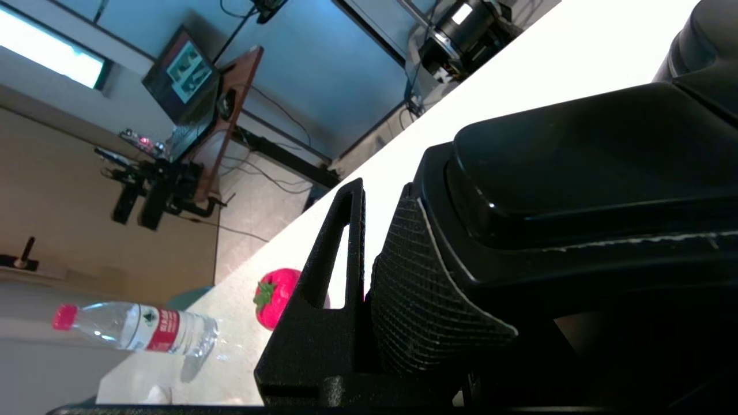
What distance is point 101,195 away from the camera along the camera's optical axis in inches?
88.63

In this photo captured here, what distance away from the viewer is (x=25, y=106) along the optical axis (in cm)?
219.2

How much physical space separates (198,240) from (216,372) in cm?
226.2

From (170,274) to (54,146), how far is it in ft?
3.288

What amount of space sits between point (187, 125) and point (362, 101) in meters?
0.811

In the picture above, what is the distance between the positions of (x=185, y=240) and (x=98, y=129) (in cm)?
91.2

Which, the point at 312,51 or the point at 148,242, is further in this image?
the point at 148,242

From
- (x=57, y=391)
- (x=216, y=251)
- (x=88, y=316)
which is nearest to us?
(x=88, y=316)

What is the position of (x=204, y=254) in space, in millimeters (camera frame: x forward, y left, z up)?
(2596, 1140, -305)

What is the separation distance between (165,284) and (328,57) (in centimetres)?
172.2

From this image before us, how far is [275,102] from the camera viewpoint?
169.4 cm

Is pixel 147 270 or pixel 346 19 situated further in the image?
pixel 147 270

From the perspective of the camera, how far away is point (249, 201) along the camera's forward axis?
2484 mm

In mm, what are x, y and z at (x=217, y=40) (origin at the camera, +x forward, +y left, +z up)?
(1389, 564, 635)

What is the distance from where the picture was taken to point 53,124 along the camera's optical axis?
7.387 ft

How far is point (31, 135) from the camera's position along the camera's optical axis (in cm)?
213.5

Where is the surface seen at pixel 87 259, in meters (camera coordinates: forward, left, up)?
(2.061, 1.559, -0.271)

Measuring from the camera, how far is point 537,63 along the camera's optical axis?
36.4 cm

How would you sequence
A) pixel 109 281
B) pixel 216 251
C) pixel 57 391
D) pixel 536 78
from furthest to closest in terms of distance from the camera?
pixel 216 251, pixel 109 281, pixel 57 391, pixel 536 78

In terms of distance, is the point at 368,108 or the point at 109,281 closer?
the point at 368,108

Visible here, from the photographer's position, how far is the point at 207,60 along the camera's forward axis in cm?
123.3

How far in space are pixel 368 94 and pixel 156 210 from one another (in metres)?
1.080

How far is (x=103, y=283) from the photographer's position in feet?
6.770
